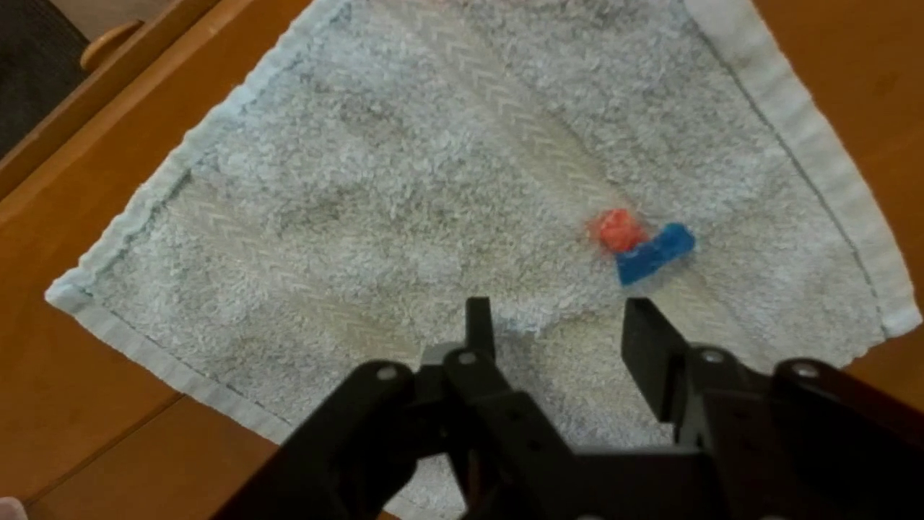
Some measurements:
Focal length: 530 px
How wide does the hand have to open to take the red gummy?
approx. 0.6 in
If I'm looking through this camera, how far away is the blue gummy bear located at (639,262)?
approx. 7.4 in
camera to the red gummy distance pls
approx. 7.3 in
